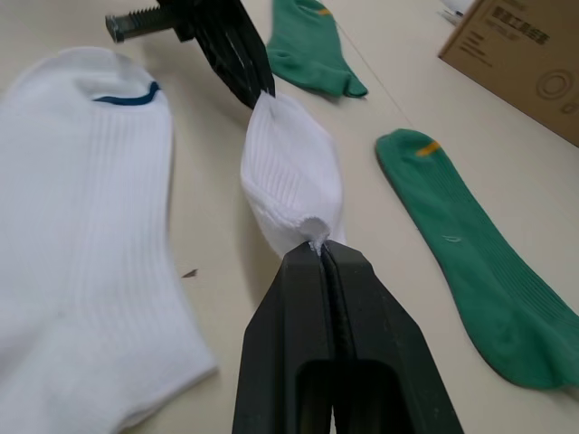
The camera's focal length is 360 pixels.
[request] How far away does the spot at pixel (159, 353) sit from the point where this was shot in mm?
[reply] 128 mm
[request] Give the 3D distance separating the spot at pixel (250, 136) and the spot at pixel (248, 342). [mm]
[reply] 103 mm
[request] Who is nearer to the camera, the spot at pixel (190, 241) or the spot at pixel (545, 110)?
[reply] the spot at pixel (190, 241)
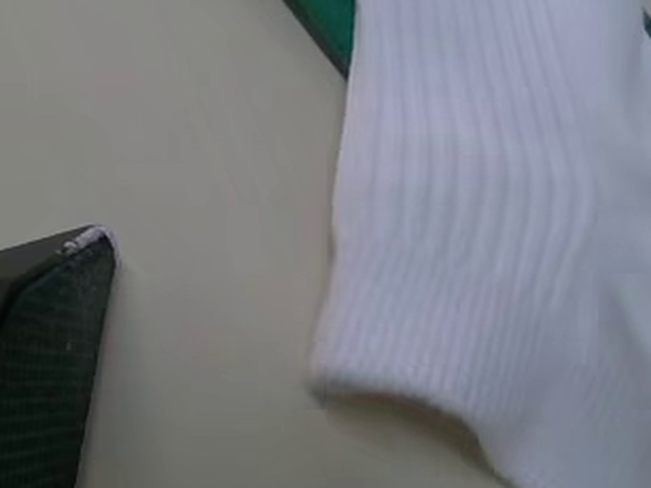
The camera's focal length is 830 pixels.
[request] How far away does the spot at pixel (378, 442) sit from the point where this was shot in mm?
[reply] 107 mm
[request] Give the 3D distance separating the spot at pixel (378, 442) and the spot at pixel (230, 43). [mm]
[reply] 66 mm
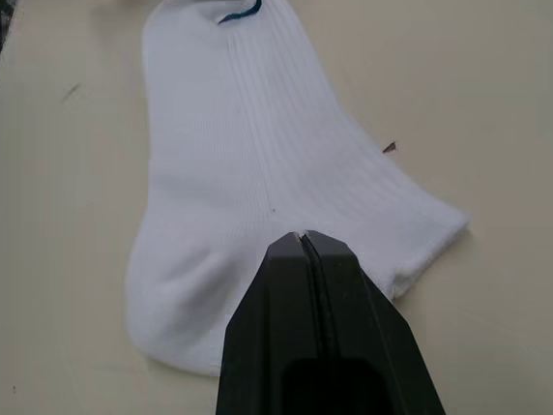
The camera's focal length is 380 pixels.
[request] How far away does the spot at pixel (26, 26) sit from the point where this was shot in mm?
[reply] 220 mm
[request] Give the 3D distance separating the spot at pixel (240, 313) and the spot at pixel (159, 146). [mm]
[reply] 97 mm
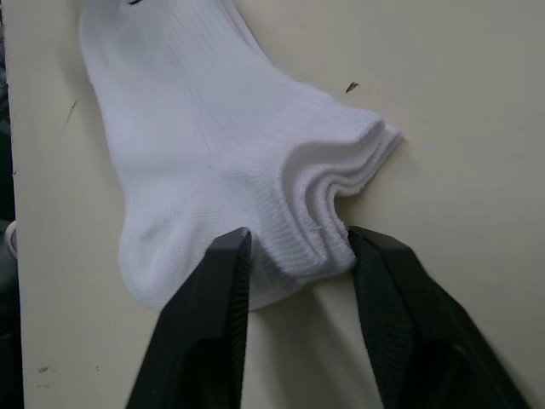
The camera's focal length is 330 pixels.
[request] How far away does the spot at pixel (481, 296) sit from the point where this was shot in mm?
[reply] 84 mm
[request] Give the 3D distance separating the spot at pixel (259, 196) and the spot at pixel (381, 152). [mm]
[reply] 40 mm
